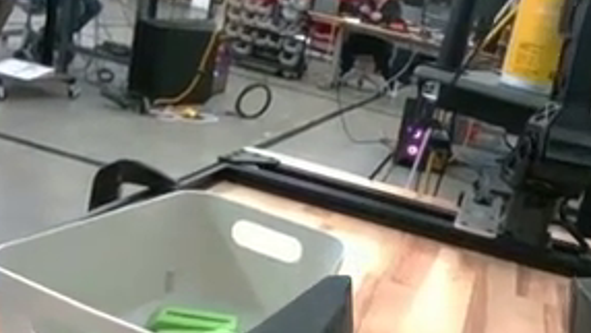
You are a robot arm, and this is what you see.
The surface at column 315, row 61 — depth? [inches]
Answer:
180.9 in
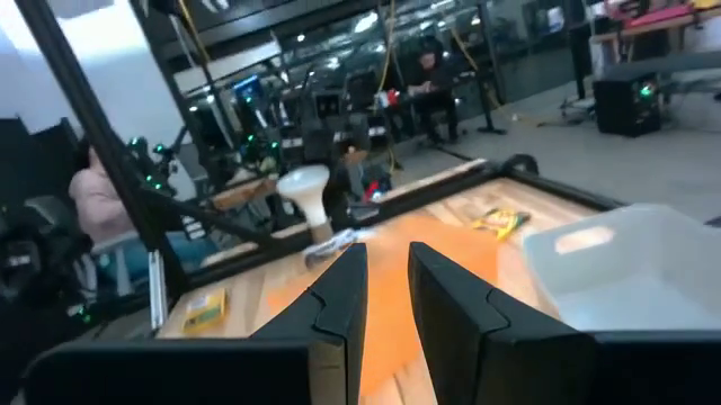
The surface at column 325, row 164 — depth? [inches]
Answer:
24.5 in
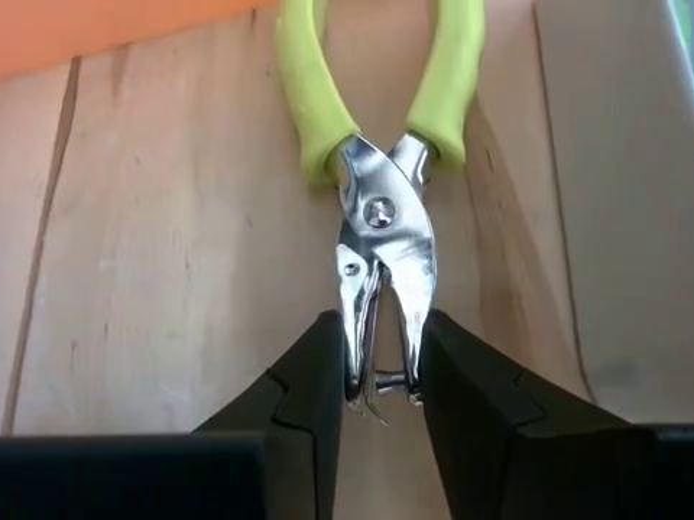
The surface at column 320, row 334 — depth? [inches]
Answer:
3.6 in
